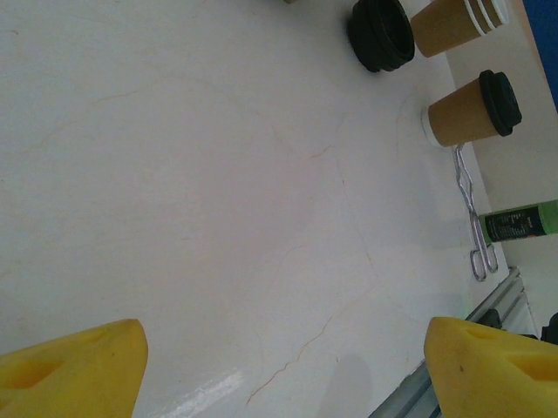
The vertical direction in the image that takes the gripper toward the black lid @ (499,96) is up.
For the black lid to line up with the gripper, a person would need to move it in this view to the left.
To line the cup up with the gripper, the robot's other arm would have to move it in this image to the left.
